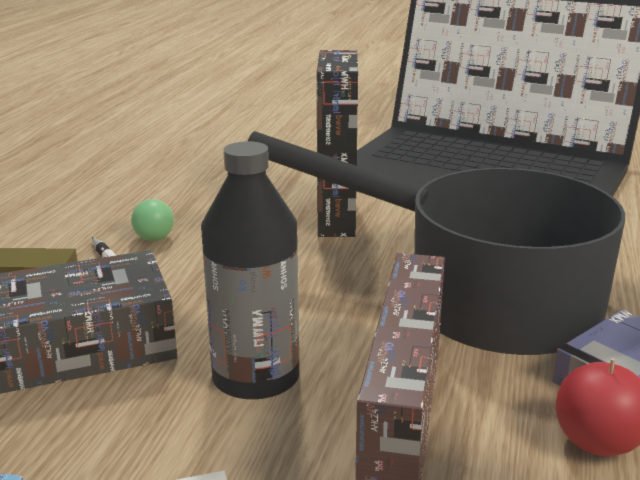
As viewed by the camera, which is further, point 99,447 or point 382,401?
point 99,447

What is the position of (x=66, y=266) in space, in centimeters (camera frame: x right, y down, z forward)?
(-20.8, 2.2, 67.0)

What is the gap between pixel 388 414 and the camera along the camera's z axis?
1.481 feet

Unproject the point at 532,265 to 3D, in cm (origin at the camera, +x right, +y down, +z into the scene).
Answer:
(15.9, 1.9, 61.1)

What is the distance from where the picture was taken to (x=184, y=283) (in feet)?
2.484

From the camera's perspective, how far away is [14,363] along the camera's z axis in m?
0.598

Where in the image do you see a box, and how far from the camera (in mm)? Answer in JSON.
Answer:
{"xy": [337, 138], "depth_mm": 800}

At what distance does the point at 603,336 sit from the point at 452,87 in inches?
21.98

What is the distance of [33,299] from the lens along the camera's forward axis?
0.621 meters

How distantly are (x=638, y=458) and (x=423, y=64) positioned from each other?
695 mm

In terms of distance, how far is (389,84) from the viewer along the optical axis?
1.393 metres

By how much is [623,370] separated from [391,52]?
46.15 inches

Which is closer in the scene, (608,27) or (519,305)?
(519,305)

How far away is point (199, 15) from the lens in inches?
77.88

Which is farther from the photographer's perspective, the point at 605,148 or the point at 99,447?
the point at 605,148

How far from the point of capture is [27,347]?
0.596 m

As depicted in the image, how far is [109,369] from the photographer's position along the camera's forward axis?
627 mm

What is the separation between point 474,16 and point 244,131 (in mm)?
351

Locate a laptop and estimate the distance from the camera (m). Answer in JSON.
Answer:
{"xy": [514, 90], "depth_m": 1.061}
